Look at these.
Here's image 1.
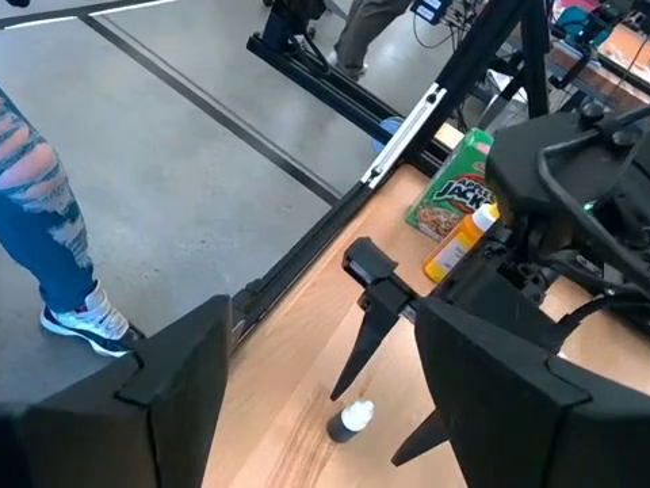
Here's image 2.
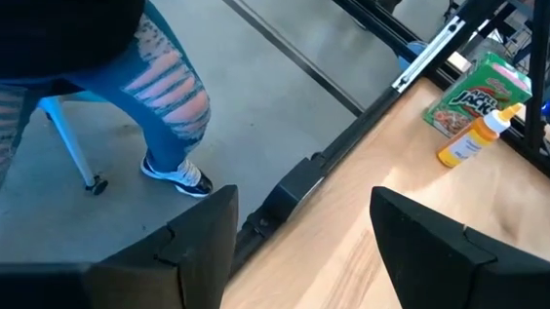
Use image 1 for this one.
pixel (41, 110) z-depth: 154 cm
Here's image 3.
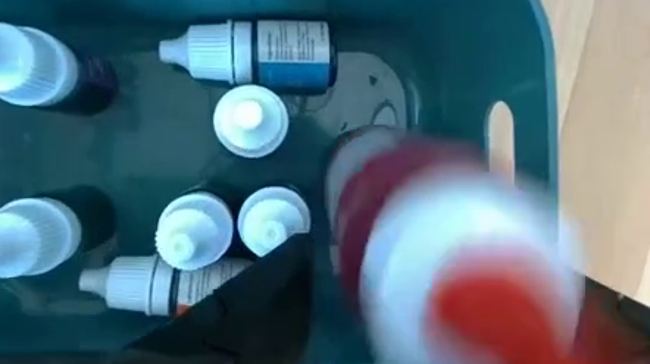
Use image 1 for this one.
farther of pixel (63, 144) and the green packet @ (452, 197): pixel (63, 144)
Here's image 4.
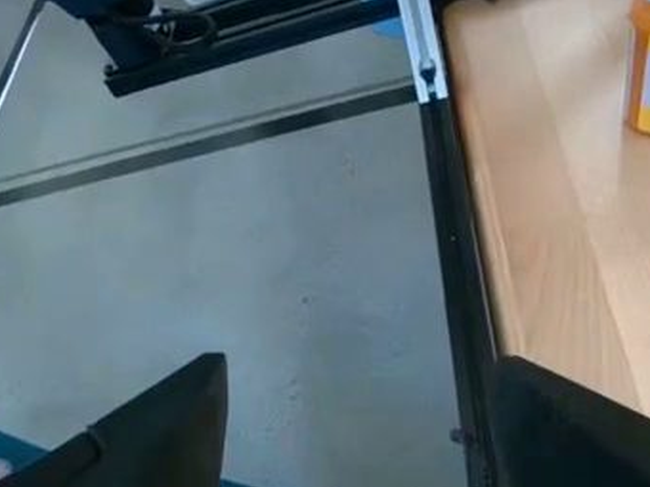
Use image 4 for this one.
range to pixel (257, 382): 133 cm
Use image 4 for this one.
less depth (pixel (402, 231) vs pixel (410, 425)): pixel (410, 425)
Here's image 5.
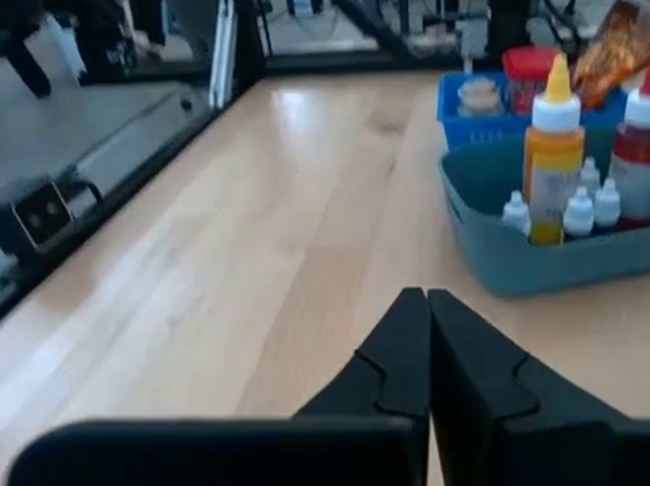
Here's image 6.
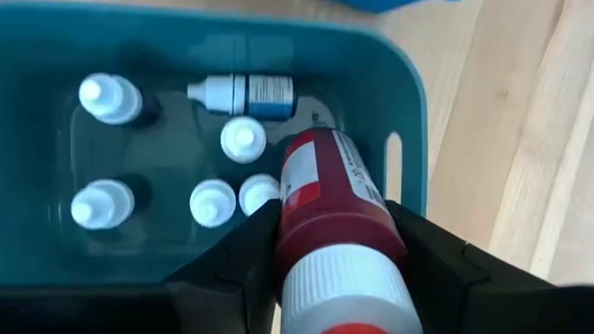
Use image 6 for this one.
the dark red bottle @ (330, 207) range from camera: 8 cm
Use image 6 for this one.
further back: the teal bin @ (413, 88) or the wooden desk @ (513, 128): the wooden desk
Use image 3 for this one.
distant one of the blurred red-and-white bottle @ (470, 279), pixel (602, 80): pixel (602, 80)
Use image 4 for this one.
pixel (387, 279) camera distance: 139 cm
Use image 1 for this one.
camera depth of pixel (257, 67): 238 cm
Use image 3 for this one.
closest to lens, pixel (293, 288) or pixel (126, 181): pixel (293, 288)
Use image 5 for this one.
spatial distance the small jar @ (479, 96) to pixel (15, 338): 38 cm
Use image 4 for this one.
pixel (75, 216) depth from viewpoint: 189 cm
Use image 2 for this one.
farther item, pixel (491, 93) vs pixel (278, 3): pixel (278, 3)
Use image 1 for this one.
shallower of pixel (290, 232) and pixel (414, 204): pixel (414, 204)
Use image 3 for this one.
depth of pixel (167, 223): 11 cm
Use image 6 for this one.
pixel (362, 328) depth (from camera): 6 cm
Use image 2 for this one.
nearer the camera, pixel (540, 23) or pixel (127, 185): pixel (540, 23)
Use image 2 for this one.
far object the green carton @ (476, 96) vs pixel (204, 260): the green carton @ (476, 96)
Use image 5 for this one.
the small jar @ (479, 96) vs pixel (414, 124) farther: pixel (414, 124)
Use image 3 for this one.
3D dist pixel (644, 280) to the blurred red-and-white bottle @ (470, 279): 15 cm
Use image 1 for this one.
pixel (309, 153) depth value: 204 cm
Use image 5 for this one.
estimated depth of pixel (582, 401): 6 cm
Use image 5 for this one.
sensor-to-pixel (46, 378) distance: 32 cm
